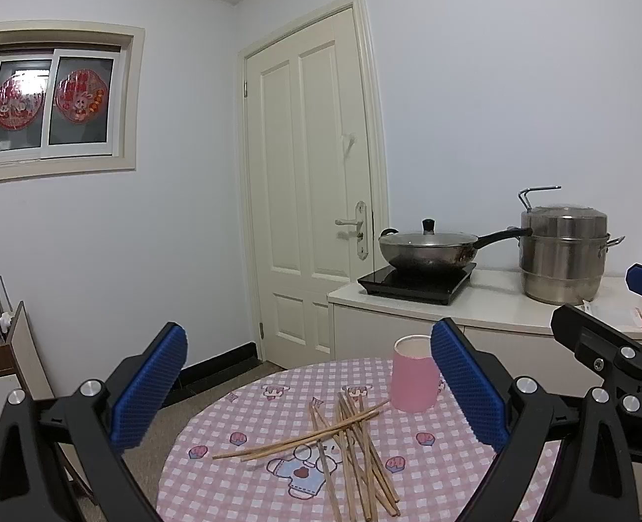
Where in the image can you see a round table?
[228, 515]

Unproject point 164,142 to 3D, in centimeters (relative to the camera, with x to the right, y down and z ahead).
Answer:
(-86.0, -63.9, 142.9)

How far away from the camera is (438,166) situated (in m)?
1.10

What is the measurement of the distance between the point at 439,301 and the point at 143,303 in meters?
1.44

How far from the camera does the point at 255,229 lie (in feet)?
6.07

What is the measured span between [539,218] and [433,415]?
1.796 ft

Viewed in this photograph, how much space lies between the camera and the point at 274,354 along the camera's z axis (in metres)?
1.97

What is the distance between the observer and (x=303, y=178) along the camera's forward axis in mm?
1536

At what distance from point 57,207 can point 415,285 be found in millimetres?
1557

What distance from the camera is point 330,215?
147.1 cm

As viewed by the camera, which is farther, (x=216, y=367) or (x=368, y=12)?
(x=216, y=367)

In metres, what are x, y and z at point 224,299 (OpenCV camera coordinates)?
(-0.600, 0.247, 1.848)

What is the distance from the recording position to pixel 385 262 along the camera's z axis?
1.33 m

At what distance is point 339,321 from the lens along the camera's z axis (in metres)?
0.88

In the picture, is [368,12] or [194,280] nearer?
[368,12]

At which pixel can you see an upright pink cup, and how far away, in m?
(411, 379), 0.440 m

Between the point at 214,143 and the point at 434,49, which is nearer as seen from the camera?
the point at 434,49

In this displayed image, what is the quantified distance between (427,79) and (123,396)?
1322mm

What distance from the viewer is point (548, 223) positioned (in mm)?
603
